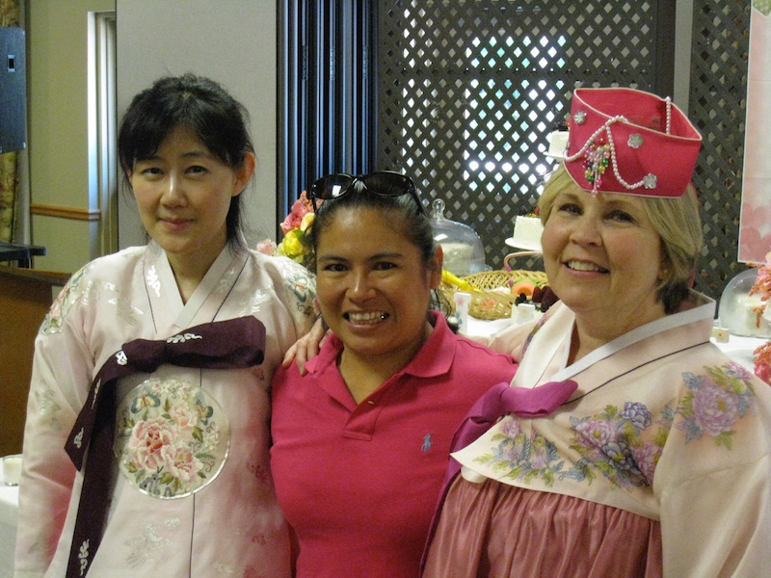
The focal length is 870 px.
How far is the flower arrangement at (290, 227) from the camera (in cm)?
241.0
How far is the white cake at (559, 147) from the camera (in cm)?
294.9
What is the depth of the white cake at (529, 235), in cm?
370.3
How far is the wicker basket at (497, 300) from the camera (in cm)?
306.6
